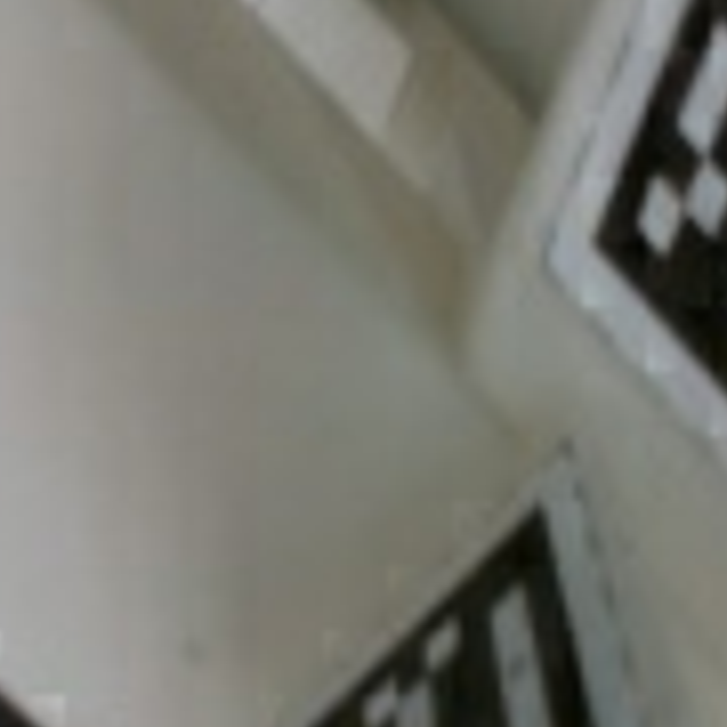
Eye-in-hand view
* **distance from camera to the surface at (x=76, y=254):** 9 cm
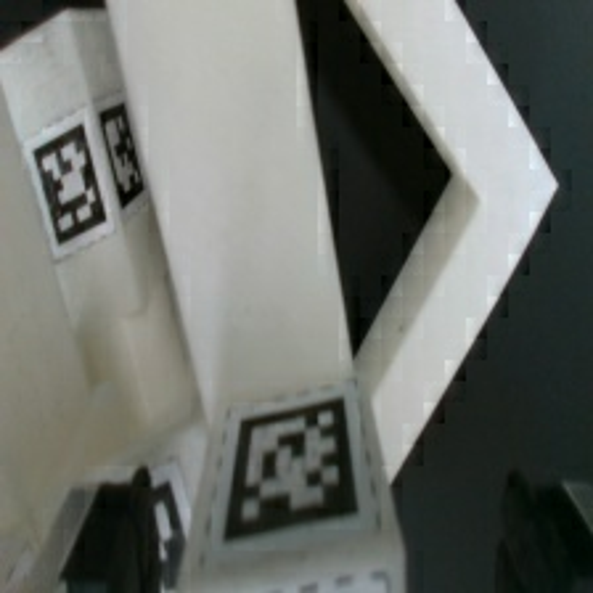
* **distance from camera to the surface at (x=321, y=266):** 10 cm
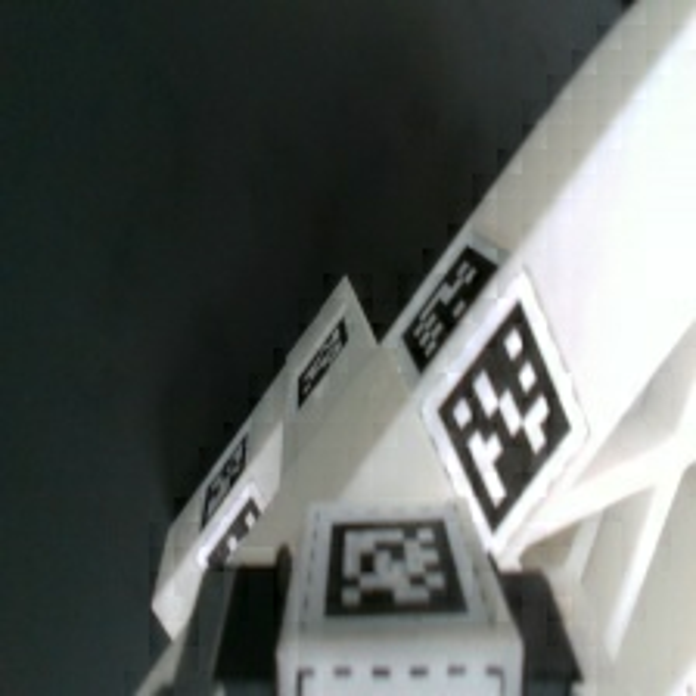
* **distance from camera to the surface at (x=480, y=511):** 10 cm
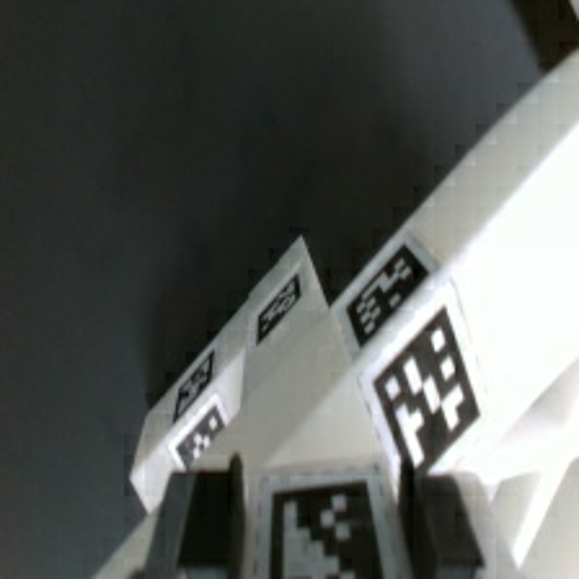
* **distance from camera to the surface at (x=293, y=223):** 19 cm
